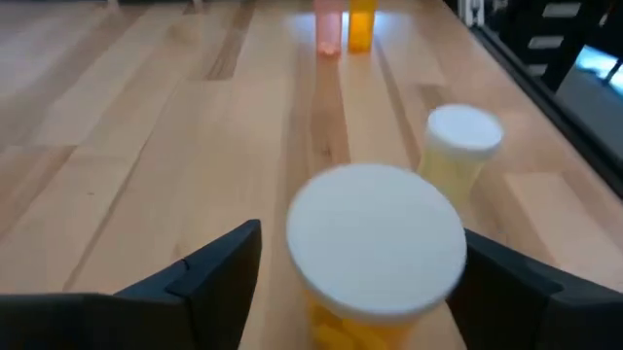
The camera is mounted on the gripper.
<question>From the hand camera, give the pink bottle at pixel (329, 47)'s vertical offset from the gripper centerline. In cm, please. Just the number. Count down as positive.</question>
<answer>-7.0</answer>
<question>What distance lies between the pale yellowish bottle at pixel (463, 129) and the tips of the gripper? In cm, please. Just the number.</question>
<answer>5.6</answer>
<question>How far ahead of the fingertips, along the approach axis, is the pink bottle at pixel (329, 47)? In cm, please. Just the number.</question>
<answer>21.0</answer>
